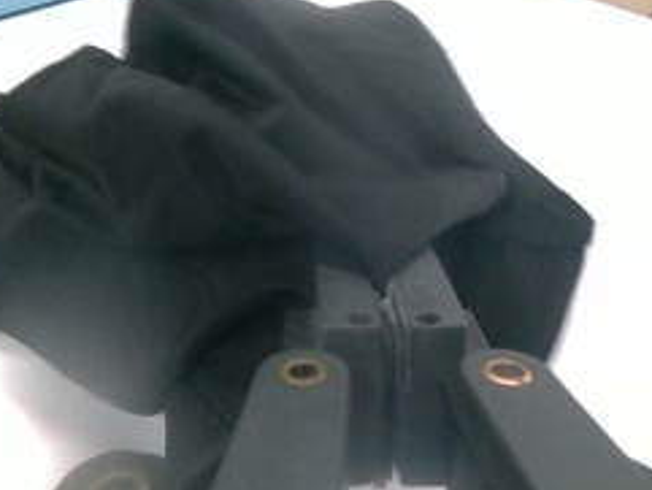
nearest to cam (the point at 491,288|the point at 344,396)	the point at 344,396
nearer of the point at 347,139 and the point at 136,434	the point at 347,139
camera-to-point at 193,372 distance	11.0 centimetres
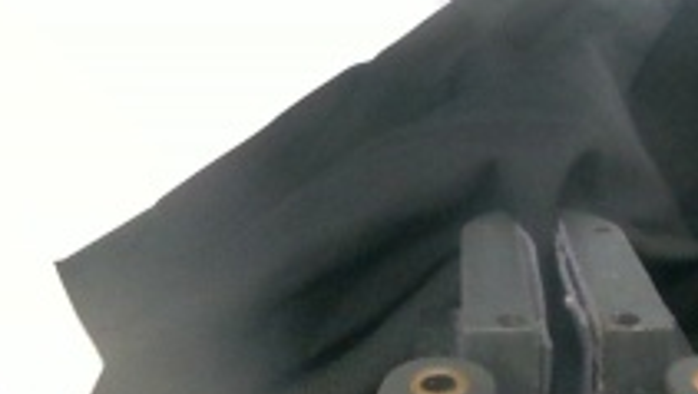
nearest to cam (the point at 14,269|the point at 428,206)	the point at 428,206
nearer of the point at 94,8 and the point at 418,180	the point at 418,180
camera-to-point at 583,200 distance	13.5 centimetres
